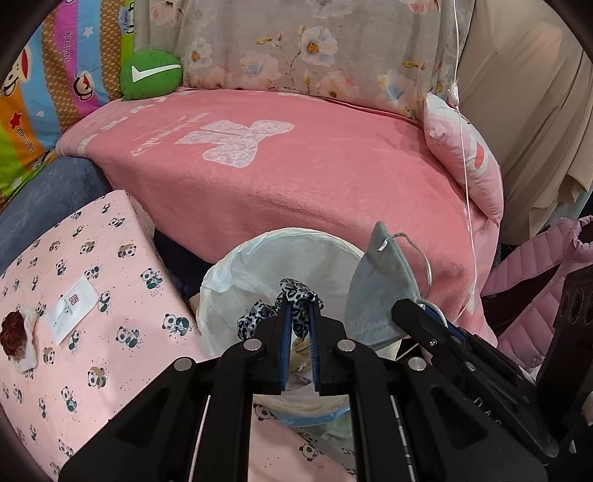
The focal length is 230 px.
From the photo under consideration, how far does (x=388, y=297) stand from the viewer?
0.144m

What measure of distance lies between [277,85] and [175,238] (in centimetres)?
75.9

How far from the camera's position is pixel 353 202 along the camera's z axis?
1.190ft

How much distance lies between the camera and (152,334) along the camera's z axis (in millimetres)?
208

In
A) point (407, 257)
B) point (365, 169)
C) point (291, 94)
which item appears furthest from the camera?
point (291, 94)

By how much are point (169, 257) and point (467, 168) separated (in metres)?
0.841

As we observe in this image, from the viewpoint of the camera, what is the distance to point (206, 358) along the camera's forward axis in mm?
205

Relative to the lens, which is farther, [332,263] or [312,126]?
[312,126]

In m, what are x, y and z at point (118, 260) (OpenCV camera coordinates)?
(-0.276, 0.026, 0.262)

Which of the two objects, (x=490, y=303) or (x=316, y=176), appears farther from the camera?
(x=490, y=303)

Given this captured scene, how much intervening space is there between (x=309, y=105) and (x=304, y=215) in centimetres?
56.3

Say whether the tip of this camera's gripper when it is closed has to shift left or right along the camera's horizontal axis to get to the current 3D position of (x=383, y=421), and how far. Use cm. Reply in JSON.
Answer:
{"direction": "right", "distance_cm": 2.1}

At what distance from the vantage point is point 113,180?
0.475 meters

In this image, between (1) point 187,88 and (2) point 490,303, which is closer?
(2) point 490,303

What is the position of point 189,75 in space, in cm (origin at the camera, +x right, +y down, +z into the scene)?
(-56.1, -84.2, 81.0)

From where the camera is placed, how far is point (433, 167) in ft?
1.679

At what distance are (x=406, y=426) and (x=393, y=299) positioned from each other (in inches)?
3.88

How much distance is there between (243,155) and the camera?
0.409 m

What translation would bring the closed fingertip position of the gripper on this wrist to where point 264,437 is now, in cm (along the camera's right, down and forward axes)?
(-3.6, 15.4, 2.8)

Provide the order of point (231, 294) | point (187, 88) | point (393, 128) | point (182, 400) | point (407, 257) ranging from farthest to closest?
point (187, 88)
point (393, 128)
point (407, 257)
point (231, 294)
point (182, 400)

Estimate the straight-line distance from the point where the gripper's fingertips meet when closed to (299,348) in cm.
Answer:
31.2

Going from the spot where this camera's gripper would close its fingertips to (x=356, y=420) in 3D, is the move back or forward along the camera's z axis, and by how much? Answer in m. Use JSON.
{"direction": "back", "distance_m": 0.084}

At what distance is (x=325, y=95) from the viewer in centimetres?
79.5

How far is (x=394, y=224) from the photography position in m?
0.346

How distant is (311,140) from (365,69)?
0.482 metres

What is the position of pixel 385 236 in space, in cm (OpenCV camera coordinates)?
(6.0, -0.5, 15.7)

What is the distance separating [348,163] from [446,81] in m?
0.608
